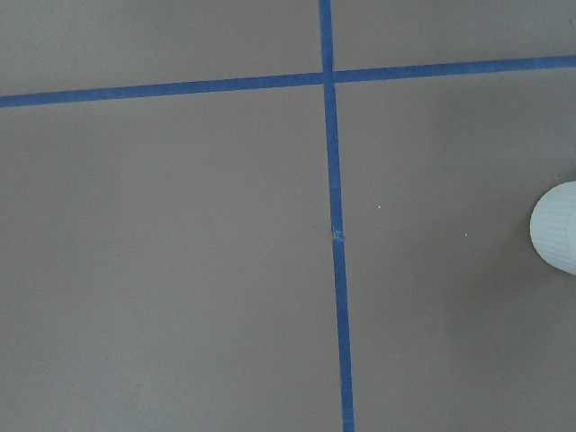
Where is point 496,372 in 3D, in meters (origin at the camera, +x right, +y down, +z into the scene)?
(0.184, 0.136, 0.368)

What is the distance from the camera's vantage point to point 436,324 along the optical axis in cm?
36.7

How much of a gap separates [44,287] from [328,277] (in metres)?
0.256

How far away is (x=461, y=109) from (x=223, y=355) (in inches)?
11.76

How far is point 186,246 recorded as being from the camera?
1.213 ft

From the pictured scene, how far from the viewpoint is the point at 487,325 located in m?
0.366

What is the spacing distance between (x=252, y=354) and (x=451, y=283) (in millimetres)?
186

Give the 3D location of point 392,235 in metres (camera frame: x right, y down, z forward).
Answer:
(0.091, 0.015, 0.364)

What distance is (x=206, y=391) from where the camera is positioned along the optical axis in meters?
0.377

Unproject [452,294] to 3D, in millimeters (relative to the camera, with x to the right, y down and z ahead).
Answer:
(143, 67, 365)

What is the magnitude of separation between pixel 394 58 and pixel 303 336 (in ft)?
0.830

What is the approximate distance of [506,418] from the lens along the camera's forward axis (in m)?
0.370

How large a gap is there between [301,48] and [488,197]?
205mm

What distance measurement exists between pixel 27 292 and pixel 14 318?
27mm

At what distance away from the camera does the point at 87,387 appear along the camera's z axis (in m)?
0.381

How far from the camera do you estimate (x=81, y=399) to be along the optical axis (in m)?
0.382

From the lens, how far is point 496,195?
14.15 inches

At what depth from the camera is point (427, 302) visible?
0.366 m
